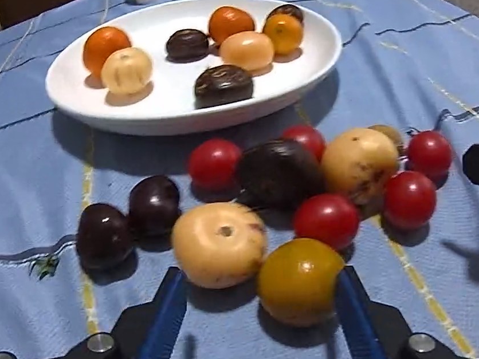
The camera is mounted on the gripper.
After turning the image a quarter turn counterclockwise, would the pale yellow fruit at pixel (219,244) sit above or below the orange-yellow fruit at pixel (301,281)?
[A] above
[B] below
[B]
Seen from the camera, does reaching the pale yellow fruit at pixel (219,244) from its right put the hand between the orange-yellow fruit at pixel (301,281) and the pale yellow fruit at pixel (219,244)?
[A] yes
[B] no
[A]
